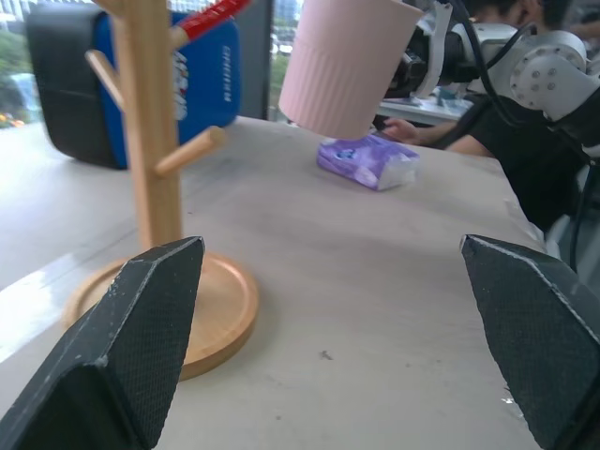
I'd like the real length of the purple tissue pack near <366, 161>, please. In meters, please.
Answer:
0.144 m
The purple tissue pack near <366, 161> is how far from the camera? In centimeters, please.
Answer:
49.5 cm
